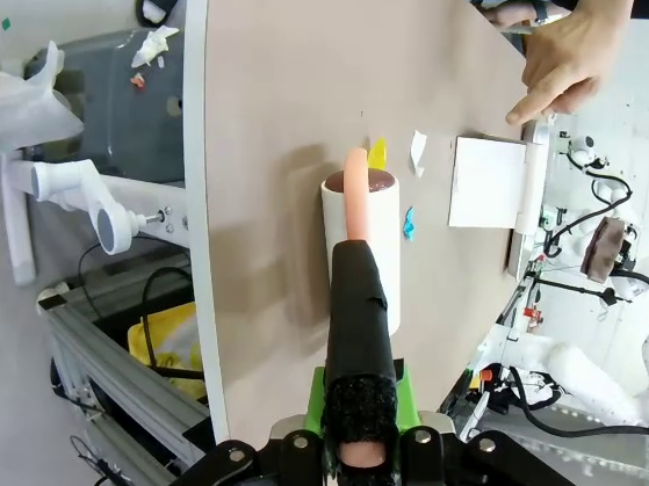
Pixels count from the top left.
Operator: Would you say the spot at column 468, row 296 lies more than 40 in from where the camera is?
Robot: No.
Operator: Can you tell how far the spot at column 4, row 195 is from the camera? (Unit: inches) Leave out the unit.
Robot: 29.5
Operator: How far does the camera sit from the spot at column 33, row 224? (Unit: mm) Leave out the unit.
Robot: 831
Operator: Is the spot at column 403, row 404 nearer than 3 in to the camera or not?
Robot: No.
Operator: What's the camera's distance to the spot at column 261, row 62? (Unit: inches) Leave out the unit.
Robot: 7.6
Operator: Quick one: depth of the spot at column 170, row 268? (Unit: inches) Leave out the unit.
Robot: 41.7
